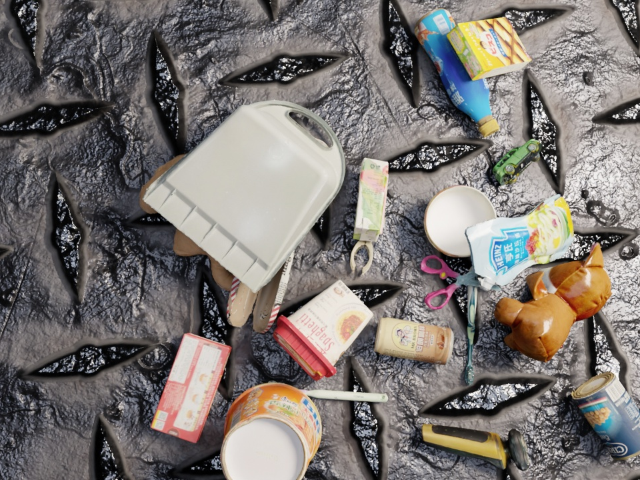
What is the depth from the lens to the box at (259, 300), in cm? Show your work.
Opposite edges: (293, 252), (230, 325)
Real span across the view ≈ 15.0 cm
Span in pixels = sqrt((293 - 230)^2 + (325 - 252)^2) = 96 px
Focal length ≈ 610 px
Distance from the camera = focal length * real span / span in pixels = 610 * 15.0 / 96 = 95.3 cm
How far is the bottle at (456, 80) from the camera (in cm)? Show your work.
Opposite edges: (426, 14), (491, 134)
Real span across the view ≈ 22.3 cm
Span in pixels = sqrt((491 - 426)^2 + (134 - 14)^2) = 136 px
Distance from the camera = focal length * real span / span in pixels = 610 * 22.3 / 136 = 100.0 cm
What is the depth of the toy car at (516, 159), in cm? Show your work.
Opposite edges: (496, 181), (538, 140)
Real span across the view ≈ 9.6 cm
Span in pixels = sqrt((538 - 496)^2 + (181 - 140)^2) = 59 px
Distance from the camera = focal length * real span / span in pixels = 610 * 9.6 / 59 = 99.3 cm
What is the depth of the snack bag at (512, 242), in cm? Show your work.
Opposite edges: (472, 261), (573, 224)
Real span across the view ≈ 16.7 cm
Span in pixels = sqrt((573 - 472)^2 + (261 - 224)^2) = 108 px
Distance from the camera = focal length * real span / span in pixels = 610 * 16.7 / 108 = 94.3 cm
